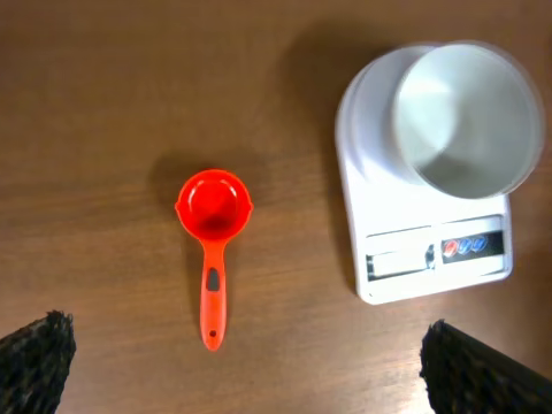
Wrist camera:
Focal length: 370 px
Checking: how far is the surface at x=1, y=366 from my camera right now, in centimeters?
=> 7.0 cm
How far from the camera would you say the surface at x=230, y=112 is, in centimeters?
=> 33.5 cm
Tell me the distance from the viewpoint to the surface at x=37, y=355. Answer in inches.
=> 3.2 in
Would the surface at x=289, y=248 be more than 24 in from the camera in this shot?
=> nope
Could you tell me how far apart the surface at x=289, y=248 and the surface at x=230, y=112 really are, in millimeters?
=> 134 mm
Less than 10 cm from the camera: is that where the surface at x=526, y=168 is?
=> nope
